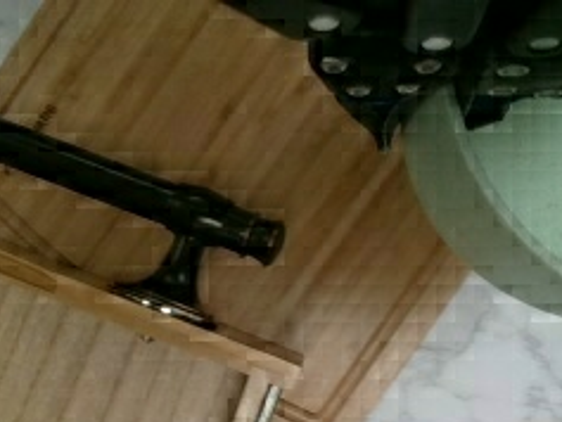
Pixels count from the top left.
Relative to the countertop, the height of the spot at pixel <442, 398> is 0.0 cm.
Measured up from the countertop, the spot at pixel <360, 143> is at 2.0 cm.
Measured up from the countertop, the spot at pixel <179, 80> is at 2.0 cm.
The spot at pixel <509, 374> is 0.0 cm above the countertop.
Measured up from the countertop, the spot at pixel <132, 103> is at 1.9 cm.
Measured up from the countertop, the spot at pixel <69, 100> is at 2.0 cm.
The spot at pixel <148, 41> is 2.0 cm above the countertop.
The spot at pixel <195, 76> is 2.0 cm above the countertop.
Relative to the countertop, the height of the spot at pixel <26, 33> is 2.0 cm.
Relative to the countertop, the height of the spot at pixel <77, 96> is 1.9 cm.
